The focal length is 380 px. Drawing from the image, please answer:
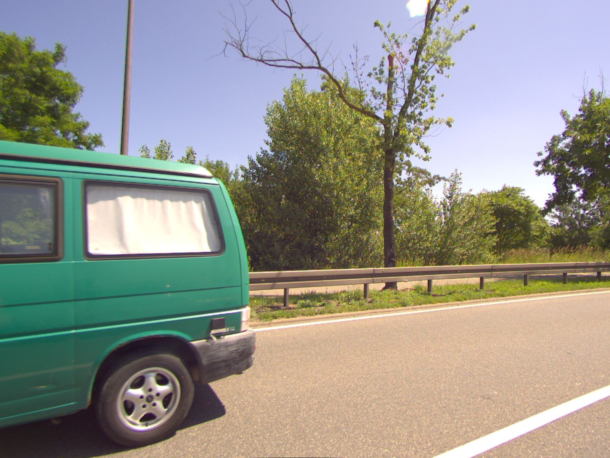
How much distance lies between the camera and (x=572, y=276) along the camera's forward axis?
13.6 m

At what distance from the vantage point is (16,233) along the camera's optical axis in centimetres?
218

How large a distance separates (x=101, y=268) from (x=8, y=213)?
58cm

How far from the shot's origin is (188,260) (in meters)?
2.70

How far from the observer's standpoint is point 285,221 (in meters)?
3.27

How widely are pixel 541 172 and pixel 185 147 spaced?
15.3 m

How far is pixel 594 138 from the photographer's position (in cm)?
1422

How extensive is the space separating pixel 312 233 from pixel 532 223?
1804 centimetres

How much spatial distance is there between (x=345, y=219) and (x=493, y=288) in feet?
20.9

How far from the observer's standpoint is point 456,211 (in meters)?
17.8

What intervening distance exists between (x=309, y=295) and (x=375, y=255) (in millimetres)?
7390

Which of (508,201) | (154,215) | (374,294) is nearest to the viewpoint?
(154,215)

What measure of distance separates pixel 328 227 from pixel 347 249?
1349 mm

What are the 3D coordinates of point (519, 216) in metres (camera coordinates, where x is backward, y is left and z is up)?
(-27.05, -15.38, 0.83)

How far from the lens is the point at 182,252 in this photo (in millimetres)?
2714

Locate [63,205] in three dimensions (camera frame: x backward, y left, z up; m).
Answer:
(-2.38, 1.54, 0.14)

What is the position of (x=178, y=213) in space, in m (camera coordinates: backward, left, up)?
(-2.84, 0.96, 0.11)

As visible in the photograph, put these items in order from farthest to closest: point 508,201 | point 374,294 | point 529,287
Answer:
point 508,201 → point 529,287 → point 374,294

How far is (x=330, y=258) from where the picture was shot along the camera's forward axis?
45.2 ft

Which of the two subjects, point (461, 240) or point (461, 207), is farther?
point (461, 207)

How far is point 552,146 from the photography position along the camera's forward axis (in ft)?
50.1

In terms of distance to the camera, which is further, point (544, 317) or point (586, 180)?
point (586, 180)

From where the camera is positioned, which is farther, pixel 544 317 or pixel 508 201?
pixel 508 201
